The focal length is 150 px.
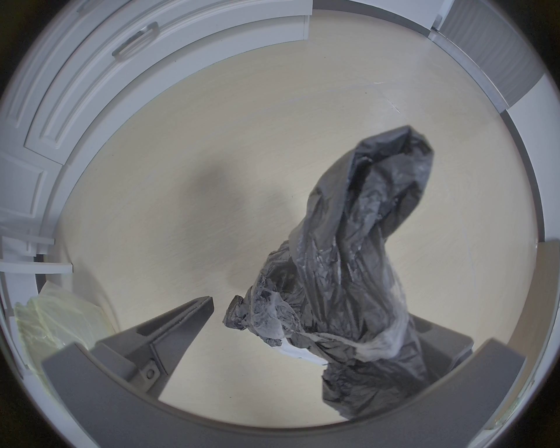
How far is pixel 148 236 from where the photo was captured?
18.7 centimetres

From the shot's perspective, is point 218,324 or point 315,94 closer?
point 218,324

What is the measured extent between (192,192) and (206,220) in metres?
0.049

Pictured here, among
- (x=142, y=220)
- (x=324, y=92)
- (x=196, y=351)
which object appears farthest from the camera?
(x=324, y=92)

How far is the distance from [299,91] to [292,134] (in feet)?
0.358

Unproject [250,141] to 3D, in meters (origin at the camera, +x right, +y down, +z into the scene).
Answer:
(-0.043, -0.122, 0.202)

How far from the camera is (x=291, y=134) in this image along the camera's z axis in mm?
202

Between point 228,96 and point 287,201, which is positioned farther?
point 228,96

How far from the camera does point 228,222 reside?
0.186 meters

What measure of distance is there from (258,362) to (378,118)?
43.0cm

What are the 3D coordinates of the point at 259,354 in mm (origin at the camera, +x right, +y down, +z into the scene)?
(-27, 173, 162)

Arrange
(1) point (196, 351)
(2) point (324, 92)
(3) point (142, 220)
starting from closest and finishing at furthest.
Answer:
(1) point (196, 351) < (3) point (142, 220) < (2) point (324, 92)

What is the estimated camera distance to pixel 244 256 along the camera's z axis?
180 millimetres

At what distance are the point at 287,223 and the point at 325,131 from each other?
0.506 feet

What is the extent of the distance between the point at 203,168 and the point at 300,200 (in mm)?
148

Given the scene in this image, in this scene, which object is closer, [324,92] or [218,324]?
[218,324]

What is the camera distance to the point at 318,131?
0.663ft

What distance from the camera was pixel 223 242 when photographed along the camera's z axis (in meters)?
0.183

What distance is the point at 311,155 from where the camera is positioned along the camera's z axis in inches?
7.72

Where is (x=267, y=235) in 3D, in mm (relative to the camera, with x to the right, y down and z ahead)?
(-16, 14, 183)

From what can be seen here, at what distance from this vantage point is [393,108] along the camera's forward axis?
0.211 meters

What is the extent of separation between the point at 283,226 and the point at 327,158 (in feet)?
0.369

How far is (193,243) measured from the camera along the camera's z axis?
0.184 meters
